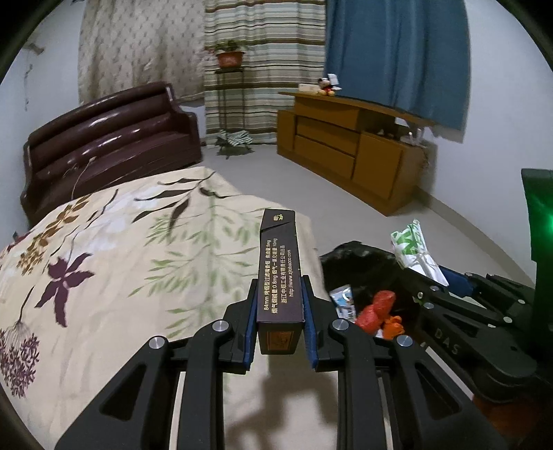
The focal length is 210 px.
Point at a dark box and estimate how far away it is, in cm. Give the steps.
Pixel: (279, 288)
Edges: (258, 281), (300, 281)
Apparent span = 300 - 258 = 42 px
True span ≈ 2.1 cm
Depth = focal length × true span / apparent span = 210 × 2.1 / 42 = 10.5 cm
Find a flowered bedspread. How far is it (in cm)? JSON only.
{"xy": [137, 260], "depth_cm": 20.7}
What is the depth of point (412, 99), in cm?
111.3
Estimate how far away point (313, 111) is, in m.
1.422
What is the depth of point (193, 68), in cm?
175.2
